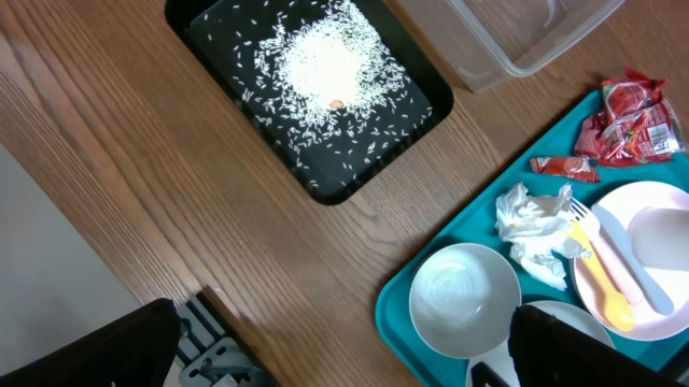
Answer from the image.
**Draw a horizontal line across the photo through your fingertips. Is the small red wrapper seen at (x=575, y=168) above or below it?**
Above

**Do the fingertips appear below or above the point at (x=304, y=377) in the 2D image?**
Above

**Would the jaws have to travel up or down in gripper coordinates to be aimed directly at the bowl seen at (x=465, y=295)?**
Down

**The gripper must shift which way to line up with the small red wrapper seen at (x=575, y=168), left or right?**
Right

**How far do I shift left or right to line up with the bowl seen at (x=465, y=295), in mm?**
Right: 138 millimeters

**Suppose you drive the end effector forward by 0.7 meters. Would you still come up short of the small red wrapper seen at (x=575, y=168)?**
No

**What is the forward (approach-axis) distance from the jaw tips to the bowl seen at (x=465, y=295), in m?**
0.238 meters

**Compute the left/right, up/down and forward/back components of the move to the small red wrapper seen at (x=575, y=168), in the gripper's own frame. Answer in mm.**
Right: 262 millimeters, down: 75 millimeters, forward: 298 millimeters

